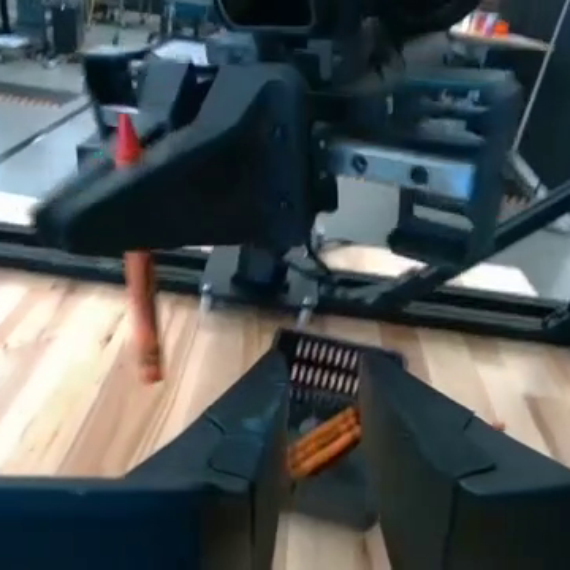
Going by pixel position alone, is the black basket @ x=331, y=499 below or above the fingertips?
below

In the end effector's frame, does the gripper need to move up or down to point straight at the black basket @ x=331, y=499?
down

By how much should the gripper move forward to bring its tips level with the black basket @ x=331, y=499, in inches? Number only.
7.3

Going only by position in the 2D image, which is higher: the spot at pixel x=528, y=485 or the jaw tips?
the jaw tips

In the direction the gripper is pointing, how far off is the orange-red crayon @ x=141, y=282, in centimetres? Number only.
6.2

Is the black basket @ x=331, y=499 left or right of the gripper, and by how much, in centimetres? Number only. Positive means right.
+2.5

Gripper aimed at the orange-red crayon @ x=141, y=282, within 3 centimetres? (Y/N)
N

